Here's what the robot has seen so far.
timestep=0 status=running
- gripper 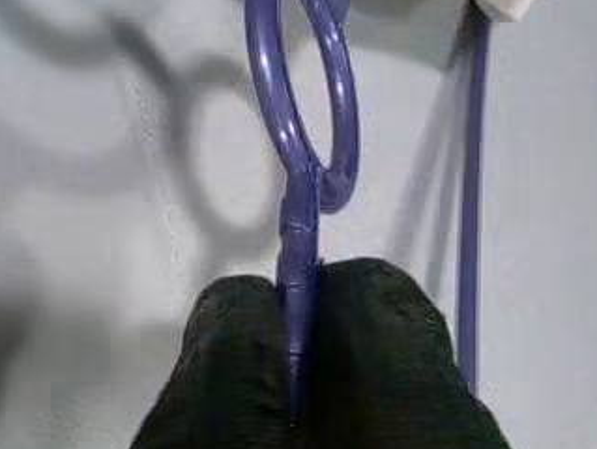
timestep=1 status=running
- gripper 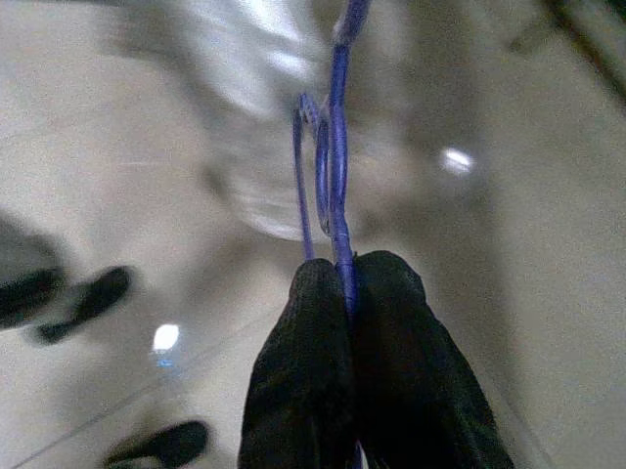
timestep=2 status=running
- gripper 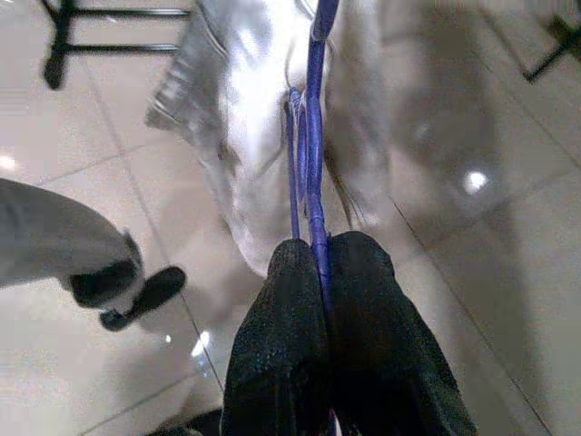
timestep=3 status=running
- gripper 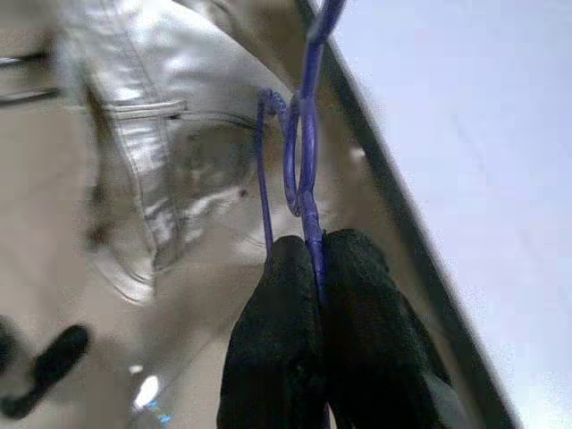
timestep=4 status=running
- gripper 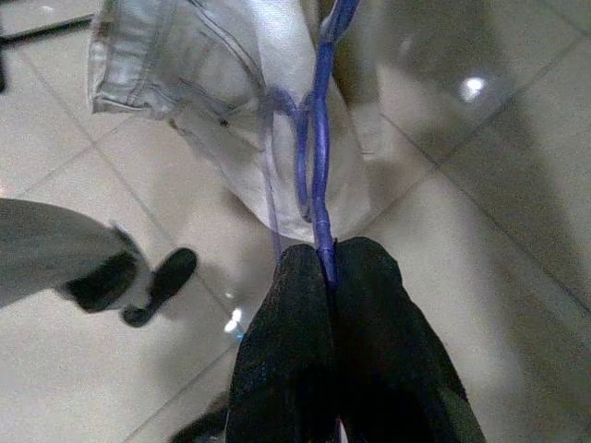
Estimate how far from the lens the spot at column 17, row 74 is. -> 0.942 m
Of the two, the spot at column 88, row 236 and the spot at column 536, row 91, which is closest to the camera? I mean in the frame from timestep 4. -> The spot at column 88, row 236
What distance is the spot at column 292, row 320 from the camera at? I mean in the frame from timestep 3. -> 0.063 m
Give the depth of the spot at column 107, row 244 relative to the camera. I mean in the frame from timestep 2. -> 0.451 m
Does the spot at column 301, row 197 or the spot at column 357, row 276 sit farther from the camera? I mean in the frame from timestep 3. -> The spot at column 301, row 197
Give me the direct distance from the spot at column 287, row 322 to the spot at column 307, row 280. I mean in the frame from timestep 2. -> 0.011 m
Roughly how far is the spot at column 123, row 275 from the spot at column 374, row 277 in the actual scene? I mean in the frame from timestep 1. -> 0.751 m
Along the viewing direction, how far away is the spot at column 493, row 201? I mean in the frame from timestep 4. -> 0.865 m
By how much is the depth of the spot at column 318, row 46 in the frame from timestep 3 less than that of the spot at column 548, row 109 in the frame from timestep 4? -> 0.835 m
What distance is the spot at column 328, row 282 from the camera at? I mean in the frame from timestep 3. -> 0.075 m
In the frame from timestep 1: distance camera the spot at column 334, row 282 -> 0.078 m
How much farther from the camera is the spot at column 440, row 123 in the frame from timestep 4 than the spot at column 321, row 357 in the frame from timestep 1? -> 0.848 m
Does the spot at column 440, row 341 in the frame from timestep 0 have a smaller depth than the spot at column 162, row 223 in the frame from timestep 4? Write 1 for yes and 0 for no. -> 1
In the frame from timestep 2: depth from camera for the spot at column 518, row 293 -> 0.903 m
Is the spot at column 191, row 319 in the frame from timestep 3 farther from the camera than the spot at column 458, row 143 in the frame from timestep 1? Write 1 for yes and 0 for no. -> 0
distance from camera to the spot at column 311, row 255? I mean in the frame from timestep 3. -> 0.082 m
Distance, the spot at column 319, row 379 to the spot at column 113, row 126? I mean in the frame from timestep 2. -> 1.054 m
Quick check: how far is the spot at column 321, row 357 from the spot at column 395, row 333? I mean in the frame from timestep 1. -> 0.013 m
